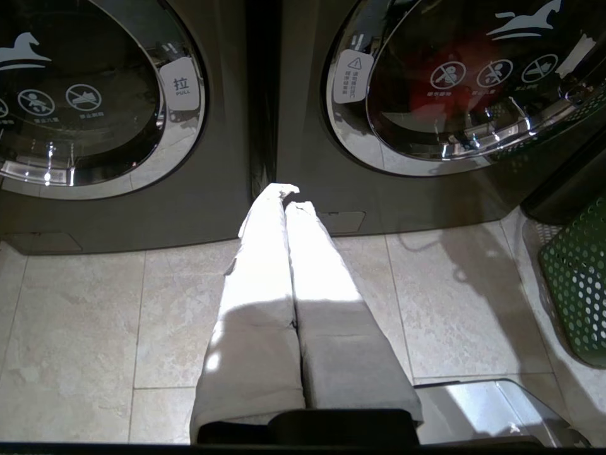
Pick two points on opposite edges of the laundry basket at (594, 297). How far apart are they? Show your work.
Actual size ~ 38.1 cm
Edge pixels: (594, 201), (594, 366)
Apparent size = 366 - 201 = 165 px
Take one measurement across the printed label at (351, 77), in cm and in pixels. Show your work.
Actual size ~ 5.6 cm
Edge pixels: (334, 74), (367, 81)
Apparent size = sqrt((367 - 334)**2 + (81 - 74)**2) = 34 px
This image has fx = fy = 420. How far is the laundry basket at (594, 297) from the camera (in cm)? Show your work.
Distance from the camera = focal length * actual size / apparent size = 420 * 38.1 / 165 = 97.0 cm
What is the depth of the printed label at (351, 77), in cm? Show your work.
Distance from the camera = focal length * actual size / apparent size = 420 * 5.6 / 34 = 69.2 cm
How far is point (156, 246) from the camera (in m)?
1.159
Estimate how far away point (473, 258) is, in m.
1.130
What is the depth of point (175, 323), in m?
1.085
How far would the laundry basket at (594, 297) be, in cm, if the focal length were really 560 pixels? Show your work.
Distance from the camera = focal length * actual size / apparent size = 560 * 38.1 / 165 = 129.3 cm
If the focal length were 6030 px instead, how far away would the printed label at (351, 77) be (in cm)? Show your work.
Distance from the camera = focal length * actual size / apparent size = 6030 * 5.6 / 34 = 993.2 cm
